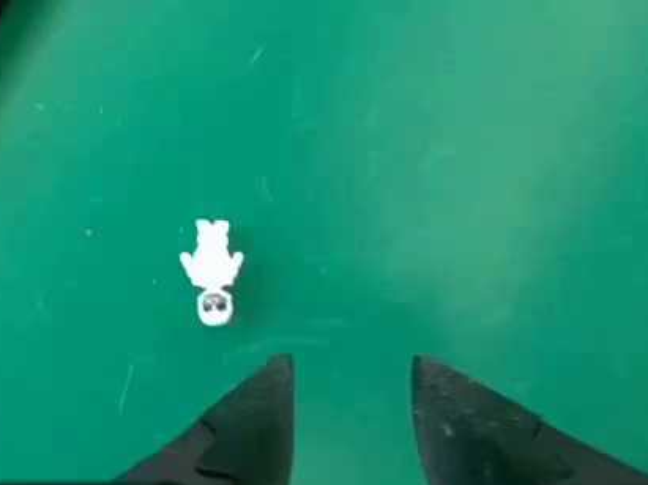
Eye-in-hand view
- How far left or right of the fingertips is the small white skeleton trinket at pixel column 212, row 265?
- 0.045 m to the left.
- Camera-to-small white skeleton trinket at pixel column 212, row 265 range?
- 0.183 m.
